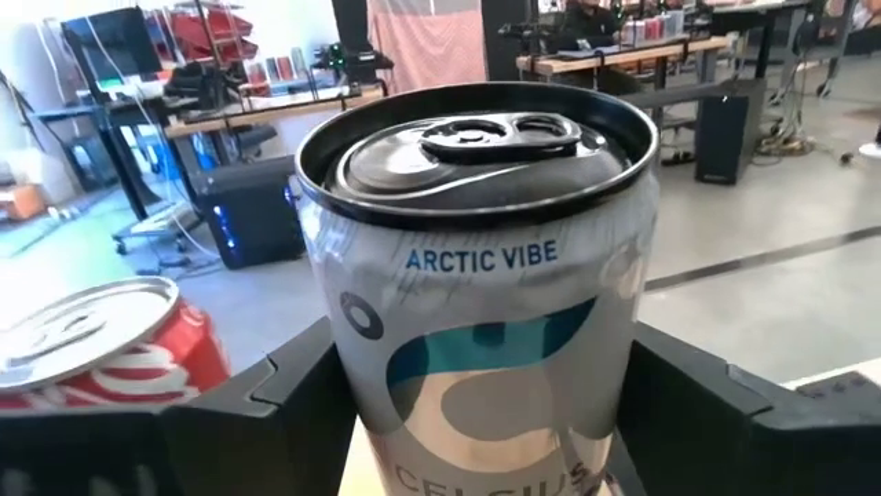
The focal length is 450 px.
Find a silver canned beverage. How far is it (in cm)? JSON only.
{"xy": [475, 277], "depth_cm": 6.0}
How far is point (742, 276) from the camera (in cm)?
203.5
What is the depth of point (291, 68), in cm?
275.4
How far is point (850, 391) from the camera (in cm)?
37.3
